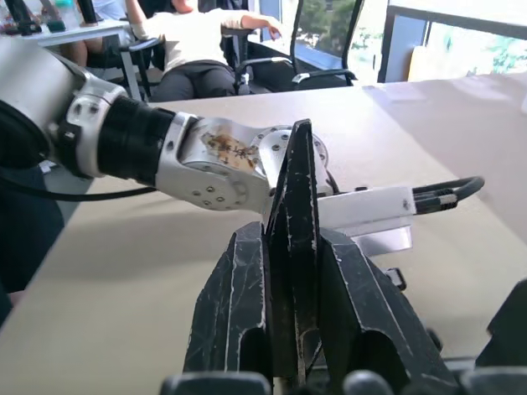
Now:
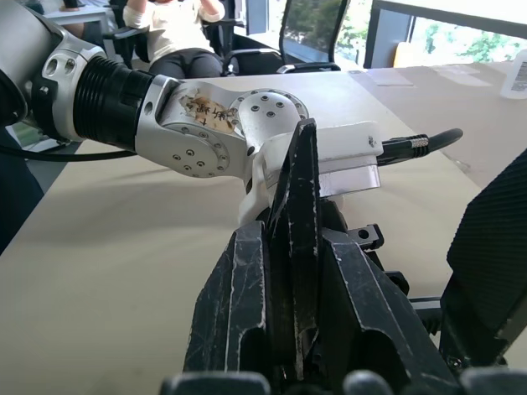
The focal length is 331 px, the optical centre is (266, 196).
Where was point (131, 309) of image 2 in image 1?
[149, 354]
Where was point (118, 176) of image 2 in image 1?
[135, 208]
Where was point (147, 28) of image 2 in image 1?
[163, 38]
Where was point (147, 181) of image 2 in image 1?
[163, 213]
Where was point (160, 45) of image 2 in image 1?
[173, 56]
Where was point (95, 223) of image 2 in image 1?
[113, 259]
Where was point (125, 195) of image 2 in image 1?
[142, 229]
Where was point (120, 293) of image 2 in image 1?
[138, 337]
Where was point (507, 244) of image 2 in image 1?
out of view
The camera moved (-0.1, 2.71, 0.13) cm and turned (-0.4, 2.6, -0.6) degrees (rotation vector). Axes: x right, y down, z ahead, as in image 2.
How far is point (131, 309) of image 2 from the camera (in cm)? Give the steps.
Match in image 1: (149, 354)
Lens distortion: small
With the camera's turn undone = (149, 354) rotated by (0.4, -2.6, 0.6) degrees = (131, 353)
Parallax in y = 353 - 309 = 44 px
Pixels from centre = 353 - 196 = 157 px
Depth = (focal length · move down - pixels from centre · move ahead) / parallax = (331 · 2.71 - 157 · 0.13) / 44 = (897.01 - 20.41) / 44 = 876.6 / 44 = 19.9 cm
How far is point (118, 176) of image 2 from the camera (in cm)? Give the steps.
Match in image 1: (135, 208)
Lens distortion: small
With the camera's turn undone = (135, 208) rotated by (0.4, -2.6, 0.6) degrees = (117, 204)
Parallax in y = 204 - 176 = 28 px
Pixels from centre = 204 - 196 = 8 px
Depth = (focal length · move down - pixels from centre · move ahead) / parallax = (331 · 2.71 - 8 · 0.13) / 28 = (897.01 - 1.04) / 28 = 895.97 / 28 = 32.0 cm
